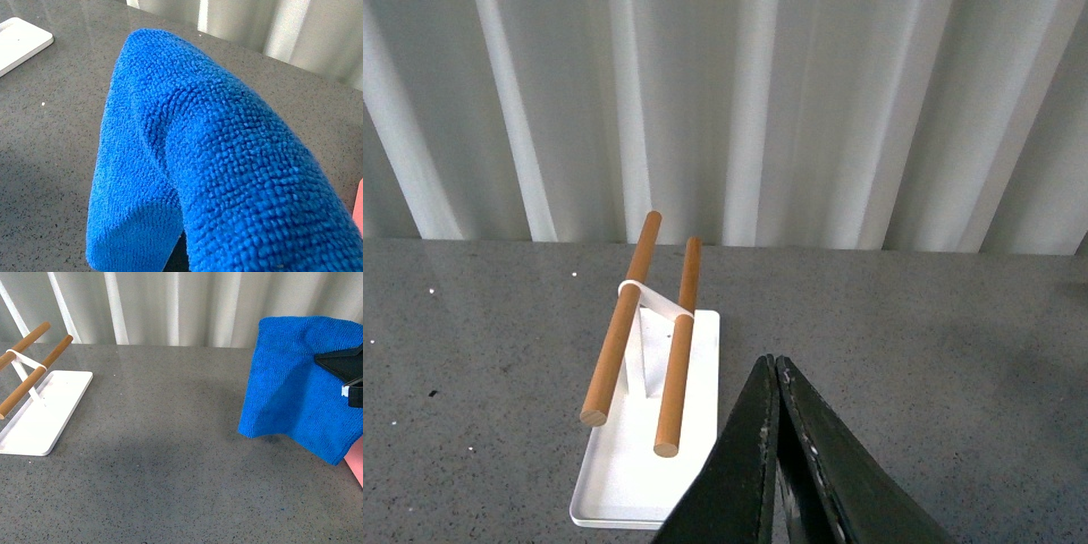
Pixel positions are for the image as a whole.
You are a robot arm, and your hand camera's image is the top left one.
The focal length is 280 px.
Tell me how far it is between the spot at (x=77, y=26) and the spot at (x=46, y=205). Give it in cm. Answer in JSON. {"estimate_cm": 36}
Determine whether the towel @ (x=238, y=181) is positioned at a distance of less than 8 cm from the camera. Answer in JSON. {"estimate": true}
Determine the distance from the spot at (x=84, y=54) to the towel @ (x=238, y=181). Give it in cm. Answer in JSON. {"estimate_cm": 48}
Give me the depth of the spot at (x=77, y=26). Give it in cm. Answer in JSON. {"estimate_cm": 53}
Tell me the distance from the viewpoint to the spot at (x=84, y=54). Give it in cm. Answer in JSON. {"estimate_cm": 48}
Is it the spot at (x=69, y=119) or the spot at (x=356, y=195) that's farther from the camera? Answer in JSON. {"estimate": "spot at (x=69, y=119)"}
